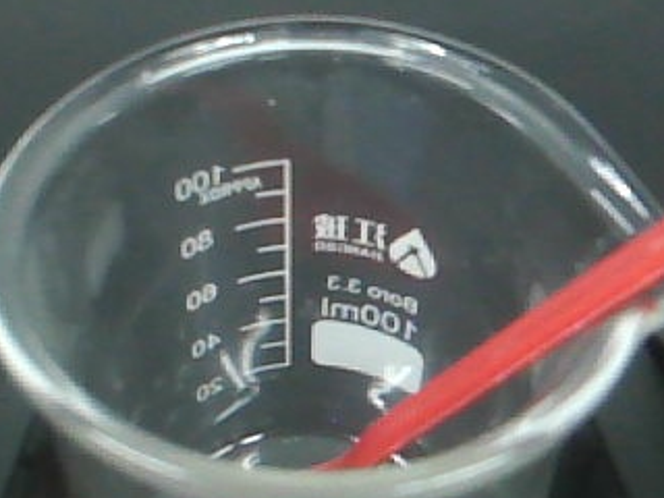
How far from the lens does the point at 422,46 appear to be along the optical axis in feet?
0.39

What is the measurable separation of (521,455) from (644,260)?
0.82 inches

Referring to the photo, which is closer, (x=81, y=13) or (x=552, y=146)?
(x=552, y=146)

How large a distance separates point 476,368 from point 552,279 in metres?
0.02

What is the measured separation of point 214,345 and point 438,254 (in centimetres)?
3.2

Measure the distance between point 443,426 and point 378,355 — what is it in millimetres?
26

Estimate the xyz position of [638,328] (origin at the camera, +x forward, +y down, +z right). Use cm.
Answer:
(9.3, 0.7, 2.7)

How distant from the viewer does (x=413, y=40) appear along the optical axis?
118mm

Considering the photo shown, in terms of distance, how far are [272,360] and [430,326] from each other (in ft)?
0.07

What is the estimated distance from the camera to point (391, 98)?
0.12 m

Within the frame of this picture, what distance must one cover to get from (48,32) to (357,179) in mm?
341

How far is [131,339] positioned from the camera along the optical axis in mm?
124

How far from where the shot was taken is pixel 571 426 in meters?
0.09

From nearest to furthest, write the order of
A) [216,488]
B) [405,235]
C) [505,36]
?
1. [216,488]
2. [405,235]
3. [505,36]

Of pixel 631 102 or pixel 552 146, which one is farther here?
pixel 631 102

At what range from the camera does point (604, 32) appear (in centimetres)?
43.3

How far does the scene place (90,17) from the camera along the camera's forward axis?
0.44m

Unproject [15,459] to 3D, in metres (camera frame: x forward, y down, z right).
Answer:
(0.089, 0.018, -0.027)

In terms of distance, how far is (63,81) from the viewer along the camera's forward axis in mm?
410

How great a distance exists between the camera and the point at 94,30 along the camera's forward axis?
434mm

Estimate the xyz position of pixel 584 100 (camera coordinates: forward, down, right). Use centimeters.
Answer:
(40.3, -5.9, 9.9)

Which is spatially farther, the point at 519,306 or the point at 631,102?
the point at 631,102

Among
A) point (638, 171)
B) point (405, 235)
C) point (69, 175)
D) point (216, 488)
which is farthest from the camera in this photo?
point (638, 171)
